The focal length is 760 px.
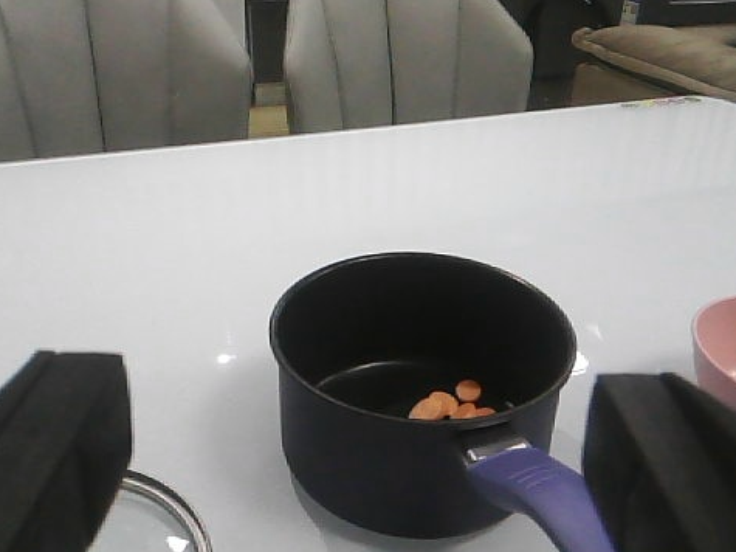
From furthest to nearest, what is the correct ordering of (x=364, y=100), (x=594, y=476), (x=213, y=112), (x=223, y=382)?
(x=364, y=100)
(x=213, y=112)
(x=223, y=382)
(x=594, y=476)

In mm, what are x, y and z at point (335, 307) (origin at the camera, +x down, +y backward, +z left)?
(20, -487, 21)

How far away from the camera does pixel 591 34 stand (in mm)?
1824

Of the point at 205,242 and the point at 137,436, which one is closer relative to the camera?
the point at 137,436

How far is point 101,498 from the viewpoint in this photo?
9.6cm

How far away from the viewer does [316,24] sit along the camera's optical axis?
4.192 ft

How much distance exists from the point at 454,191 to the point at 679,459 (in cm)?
73.0

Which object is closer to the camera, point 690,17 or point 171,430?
point 171,430

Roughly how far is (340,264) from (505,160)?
0.466 meters

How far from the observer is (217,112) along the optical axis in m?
1.254

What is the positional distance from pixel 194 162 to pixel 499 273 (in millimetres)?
496

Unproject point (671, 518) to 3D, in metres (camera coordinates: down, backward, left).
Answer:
(0.025, -0.083, -0.032)

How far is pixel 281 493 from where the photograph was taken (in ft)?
1.412

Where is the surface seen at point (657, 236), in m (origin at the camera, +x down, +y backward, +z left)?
(-0.038, -0.725, -0.275)

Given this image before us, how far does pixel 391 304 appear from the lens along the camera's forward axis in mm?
502

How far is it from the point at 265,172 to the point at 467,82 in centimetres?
68.3

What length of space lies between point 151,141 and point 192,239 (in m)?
0.669

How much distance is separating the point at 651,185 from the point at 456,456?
573 millimetres

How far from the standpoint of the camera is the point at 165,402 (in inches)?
19.46

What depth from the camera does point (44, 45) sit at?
47.06 inches

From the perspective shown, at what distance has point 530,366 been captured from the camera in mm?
458

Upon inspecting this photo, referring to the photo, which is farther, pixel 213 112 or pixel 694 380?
pixel 213 112

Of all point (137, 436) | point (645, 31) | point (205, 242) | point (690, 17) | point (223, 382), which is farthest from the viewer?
point (690, 17)
